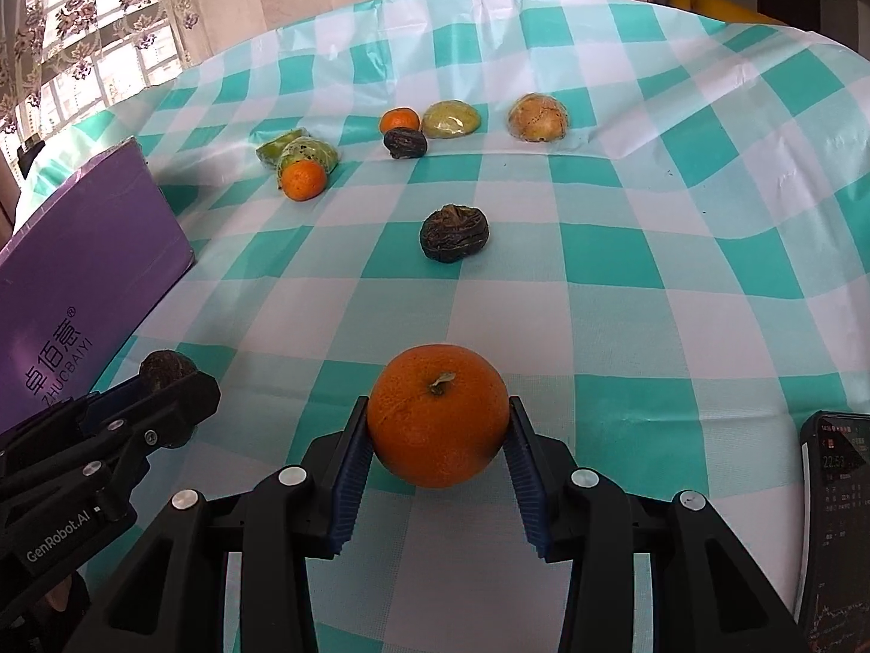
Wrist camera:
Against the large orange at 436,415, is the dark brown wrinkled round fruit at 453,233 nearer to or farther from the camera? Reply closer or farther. farther
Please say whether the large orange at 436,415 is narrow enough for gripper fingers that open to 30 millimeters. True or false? false
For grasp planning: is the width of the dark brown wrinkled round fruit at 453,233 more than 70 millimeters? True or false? false
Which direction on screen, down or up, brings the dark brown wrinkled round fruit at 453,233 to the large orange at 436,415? down
